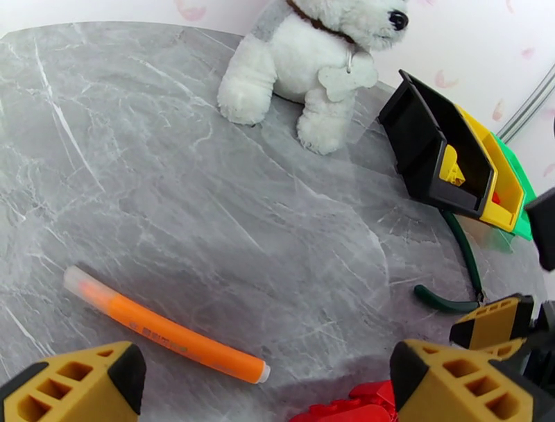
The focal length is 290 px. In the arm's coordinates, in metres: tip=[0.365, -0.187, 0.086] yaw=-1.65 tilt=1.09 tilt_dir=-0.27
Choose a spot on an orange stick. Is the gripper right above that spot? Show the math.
Orange stick: at (163, 334)
Where the gripper would land: (231, 369)
Offset right in the image ≈ -0.038 m
Offset up in the image ≈ 0.015 m
Image right, in the arm's axes = (cos(yaw), sin(yaw)) = (cos(-1.65), sin(-1.65)) = (-0.079, -0.997)
Image up, in the arm's axes = (-sin(yaw), cos(yaw)) = (0.997, -0.079)
Move = offset right * image right + offset up * image up = -0.038 * (-0.079, -0.997) + 0.015 * (0.997, -0.079) = (0.018, 0.037) m
Goal = tip + move = (0.365, -0.187) + (0.018, 0.037) = (0.383, -0.150) m
Length of the move = sqrt(0.018^2 + 0.037^2) = 0.041 m
Lined up (within 0.02 m)? 0.041 >= 0.02, so no
